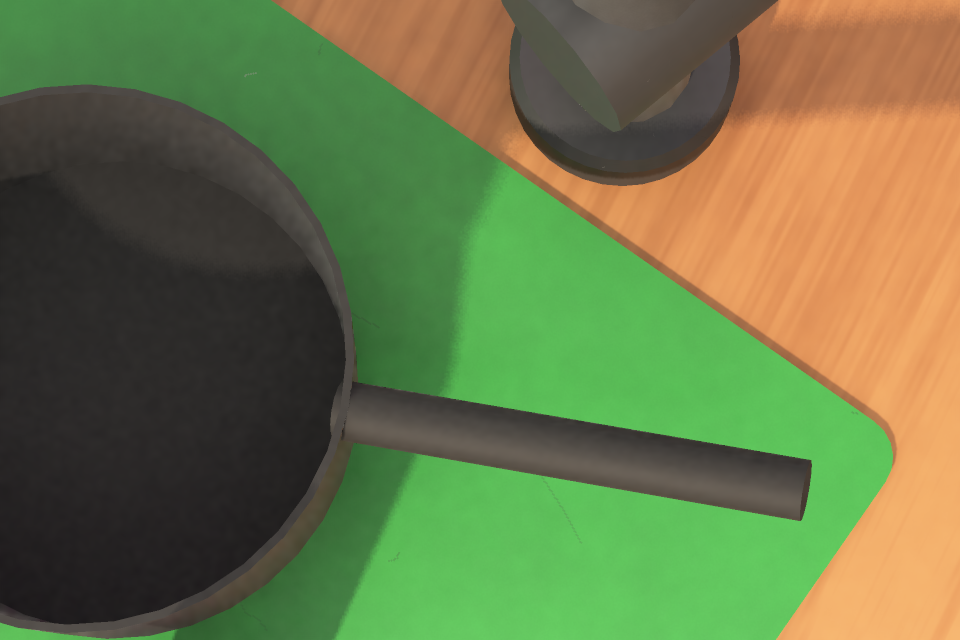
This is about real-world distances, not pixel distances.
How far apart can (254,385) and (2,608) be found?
13.4cm

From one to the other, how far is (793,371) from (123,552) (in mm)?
275

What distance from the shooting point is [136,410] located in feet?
3.916

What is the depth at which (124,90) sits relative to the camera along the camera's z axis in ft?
3.607

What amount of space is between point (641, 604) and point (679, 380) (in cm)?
9.1

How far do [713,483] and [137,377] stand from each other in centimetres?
26.3

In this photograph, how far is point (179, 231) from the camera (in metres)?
1.204

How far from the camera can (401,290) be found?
47.43 inches

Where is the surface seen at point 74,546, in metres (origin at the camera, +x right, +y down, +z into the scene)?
(-0.160, 0.089, 1.186)

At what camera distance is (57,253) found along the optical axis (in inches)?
47.37

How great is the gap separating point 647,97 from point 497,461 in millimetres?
141

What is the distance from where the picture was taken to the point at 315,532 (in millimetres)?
1190

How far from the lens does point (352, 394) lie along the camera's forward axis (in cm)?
108.4

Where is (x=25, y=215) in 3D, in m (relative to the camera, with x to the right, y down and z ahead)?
(-0.182, -0.042, 1.206)

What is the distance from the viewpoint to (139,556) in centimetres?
118.5

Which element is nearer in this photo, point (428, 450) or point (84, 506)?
point (428, 450)

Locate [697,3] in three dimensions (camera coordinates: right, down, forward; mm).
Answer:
(77, -111, 1059)

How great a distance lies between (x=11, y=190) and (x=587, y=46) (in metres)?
0.278

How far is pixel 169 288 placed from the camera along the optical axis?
1201 mm
